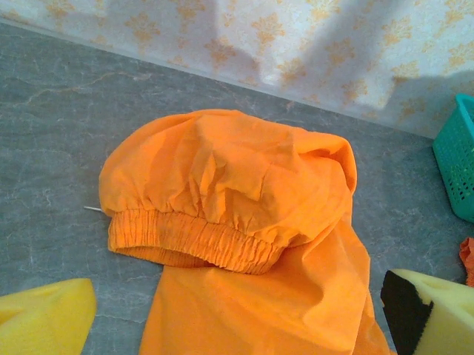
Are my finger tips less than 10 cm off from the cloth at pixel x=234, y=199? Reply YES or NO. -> NO
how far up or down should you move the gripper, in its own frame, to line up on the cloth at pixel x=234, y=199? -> down: 6.0 cm
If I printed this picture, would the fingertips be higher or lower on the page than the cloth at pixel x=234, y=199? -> lower
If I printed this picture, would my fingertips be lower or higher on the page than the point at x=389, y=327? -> higher
